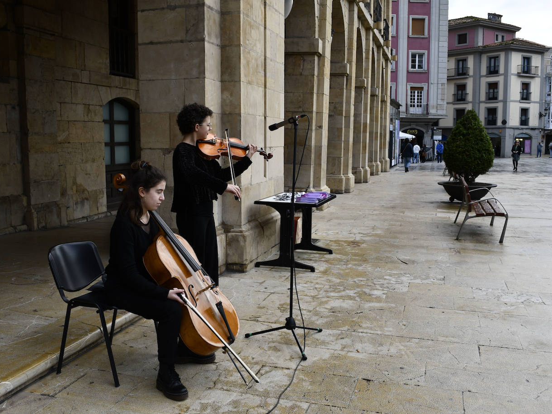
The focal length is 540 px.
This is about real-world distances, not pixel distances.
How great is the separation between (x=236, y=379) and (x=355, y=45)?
13147mm

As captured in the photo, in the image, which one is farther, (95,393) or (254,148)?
(254,148)

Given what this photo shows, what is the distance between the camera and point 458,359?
4.03 meters

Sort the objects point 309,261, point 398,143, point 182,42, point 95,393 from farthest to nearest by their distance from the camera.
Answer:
point 398,143 → point 309,261 → point 182,42 → point 95,393

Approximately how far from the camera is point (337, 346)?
4271mm

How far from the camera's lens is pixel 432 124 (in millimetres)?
49843

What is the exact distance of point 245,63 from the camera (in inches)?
252

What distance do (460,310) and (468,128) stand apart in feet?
27.4

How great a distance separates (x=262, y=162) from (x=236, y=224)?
3.53 feet

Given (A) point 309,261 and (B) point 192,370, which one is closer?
(B) point 192,370

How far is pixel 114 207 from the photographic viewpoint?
1111 centimetres

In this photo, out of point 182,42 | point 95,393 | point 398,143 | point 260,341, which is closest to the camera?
point 95,393

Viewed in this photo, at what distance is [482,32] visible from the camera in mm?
55044

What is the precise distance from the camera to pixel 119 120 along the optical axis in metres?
11.4

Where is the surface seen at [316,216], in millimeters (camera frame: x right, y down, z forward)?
(827, 200, 11119)

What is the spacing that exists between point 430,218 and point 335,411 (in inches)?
324

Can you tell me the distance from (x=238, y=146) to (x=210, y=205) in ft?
2.08

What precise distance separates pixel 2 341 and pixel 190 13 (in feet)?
12.3

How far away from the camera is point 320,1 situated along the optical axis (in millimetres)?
11244

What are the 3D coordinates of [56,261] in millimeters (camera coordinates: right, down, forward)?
(-1500, 369, 3690)

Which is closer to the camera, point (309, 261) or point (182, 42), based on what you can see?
point (182, 42)

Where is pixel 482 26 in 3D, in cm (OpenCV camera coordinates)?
(2091, -1832, 5489)

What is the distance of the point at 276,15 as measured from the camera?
7469mm
